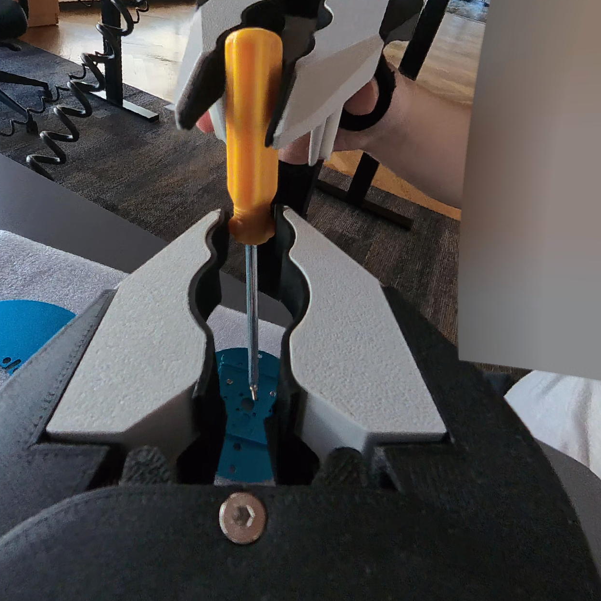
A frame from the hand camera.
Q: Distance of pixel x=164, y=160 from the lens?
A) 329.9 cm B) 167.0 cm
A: B
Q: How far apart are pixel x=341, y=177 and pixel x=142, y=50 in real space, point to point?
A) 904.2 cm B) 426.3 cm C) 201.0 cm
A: C
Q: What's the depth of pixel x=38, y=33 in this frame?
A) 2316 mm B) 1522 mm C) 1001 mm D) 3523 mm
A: A
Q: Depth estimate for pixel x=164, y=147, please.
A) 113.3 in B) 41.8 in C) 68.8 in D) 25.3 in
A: C
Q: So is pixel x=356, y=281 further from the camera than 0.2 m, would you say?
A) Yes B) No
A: B
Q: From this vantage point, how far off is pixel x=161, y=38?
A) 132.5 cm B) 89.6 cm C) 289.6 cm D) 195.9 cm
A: C
